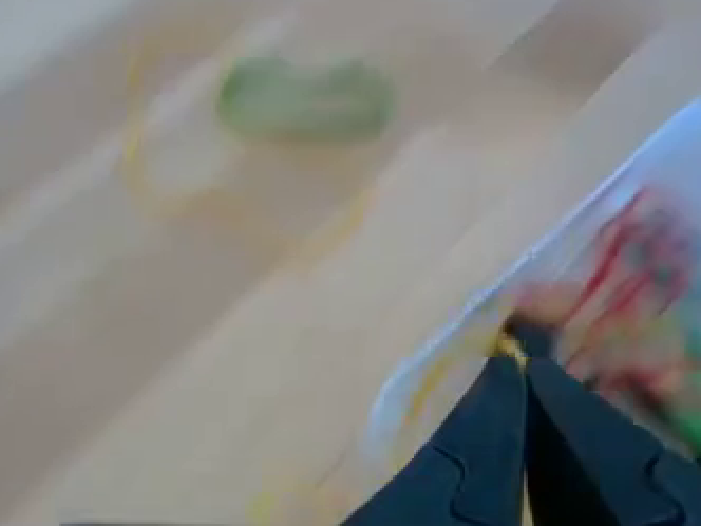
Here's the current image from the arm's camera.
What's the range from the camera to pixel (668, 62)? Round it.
About 35 centimeters.

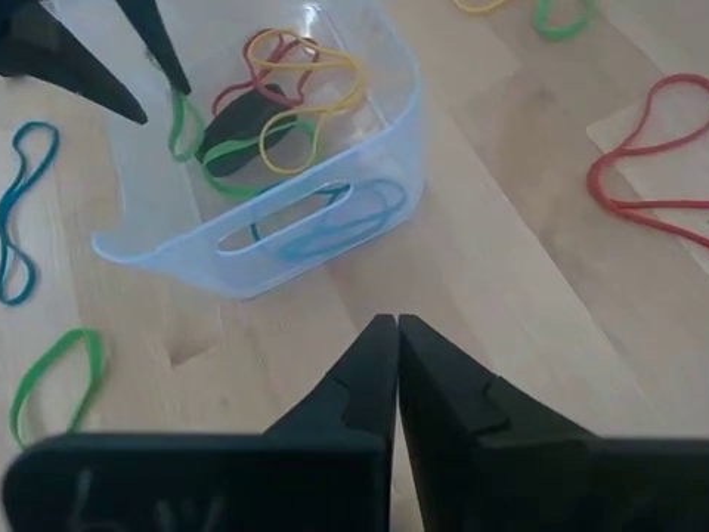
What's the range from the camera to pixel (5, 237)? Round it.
About 31 centimeters.

